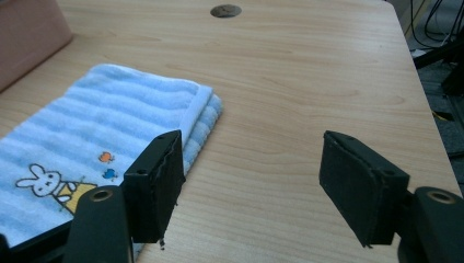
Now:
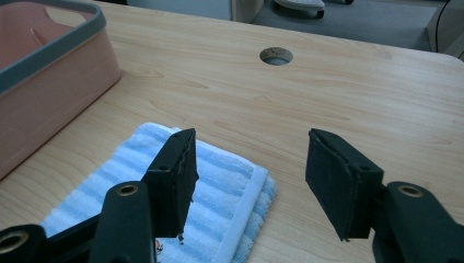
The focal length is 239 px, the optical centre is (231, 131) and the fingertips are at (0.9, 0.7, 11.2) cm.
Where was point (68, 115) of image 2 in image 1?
[16, 70]
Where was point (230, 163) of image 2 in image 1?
[177, 86]
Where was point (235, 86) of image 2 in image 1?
[187, 36]
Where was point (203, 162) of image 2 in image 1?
[152, 91]
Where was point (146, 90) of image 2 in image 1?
[99, 47]
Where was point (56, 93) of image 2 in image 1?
out of view
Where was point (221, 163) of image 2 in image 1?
[169, 88]
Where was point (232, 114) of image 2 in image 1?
[183, 58]
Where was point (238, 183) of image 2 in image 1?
[184, 98]
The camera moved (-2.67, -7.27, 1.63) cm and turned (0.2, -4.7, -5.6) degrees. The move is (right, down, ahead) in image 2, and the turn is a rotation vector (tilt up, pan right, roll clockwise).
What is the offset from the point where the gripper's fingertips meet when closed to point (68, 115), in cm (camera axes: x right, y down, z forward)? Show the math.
Match in image 1: (16, 70)
Lens distortion: small
With the camera's turn undone = (16, 70) rotated by (-0.2, 4.7, 5.6) degrees = (56, 56)
Disparity in y = 56 - 115 = -59 px
Pixels from centre = 56 - 131 = -75 px
Depth = (focal length * move down - pixels from centre * move ahead) / disparity = (239 * (-7.27) - (-75) * 1.63) / (-59) = (-1737.53 - (-122.25)) / (-59) = -1615.28 / (-59) = 27.4 cm
Right of the camera: about -18.9 cm
Down from the camera: about -1.8 cm
Offset = (right, down, depth) - fingertips = (-18.9, -1.8, 27.4) - (0.9, 0.7, 11.2) = (-19.8, -2.5, 16.2) cm
If I closed now, would that point be between the fingertips? no
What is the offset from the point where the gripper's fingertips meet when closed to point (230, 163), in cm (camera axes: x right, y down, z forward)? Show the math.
Match in image 1: (177, 86)
Lens distortion: small
With the camera's turn undone = (177, 86) rotated by (-0.2, 4.7, 5.6) degrees = (202, 83)
Disparity in y = 83 - 163 = -80 px
Pixels from centre = 83 - 131 = -48 px
Depth = (focal length * move down - pixels from centre * move ahead) / disparity = (239 * (-7.27) - (-48) * 1.63) / (-80) = (-1737.53 - (-78.24)) / (-80) = -1659.29 / (-80) = 20.7 cm
Right of the camera = (x - centre x) * depth / focal length = (230 - 231) * 20.7 / 239 = -0.1 cm
Down from the camera = (y - centre y) * depth / focal length = (163 - 131) * 20.7 / 239 = 2.8 cm
Offset = (right, down, depth) - fingertips = (-0.1, 2.8, 20.7) - (0.9, 0.7, 11.2) = (-1.0, 2.1, 9.5) cm
If I closed now, would that point be between the fingertips? no
